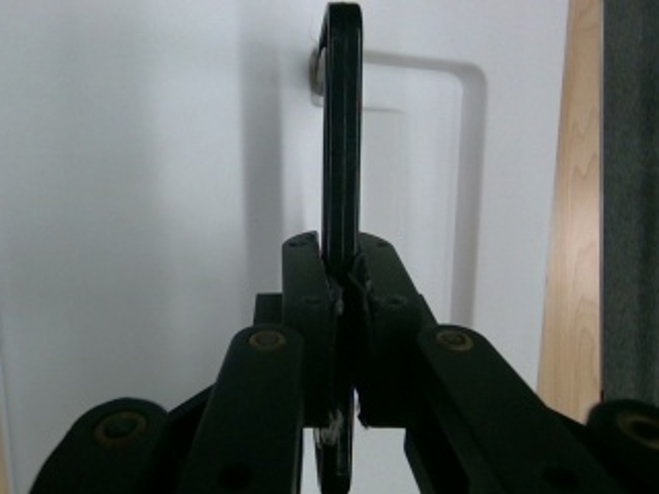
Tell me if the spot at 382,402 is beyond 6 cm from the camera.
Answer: yes
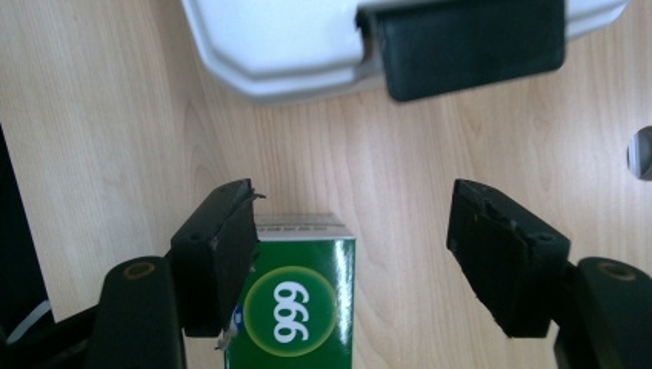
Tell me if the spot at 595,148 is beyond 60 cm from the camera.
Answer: no
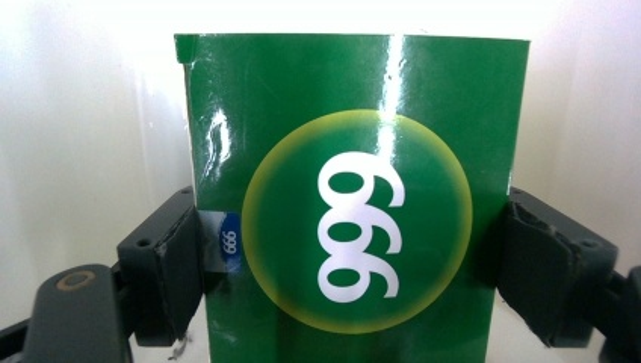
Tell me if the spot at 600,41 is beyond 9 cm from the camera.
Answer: yes
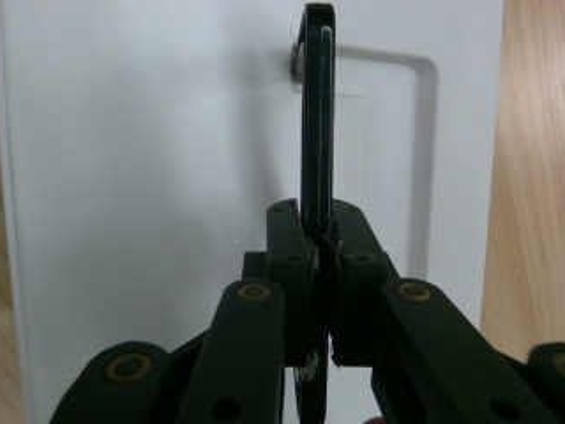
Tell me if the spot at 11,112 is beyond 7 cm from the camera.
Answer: yes
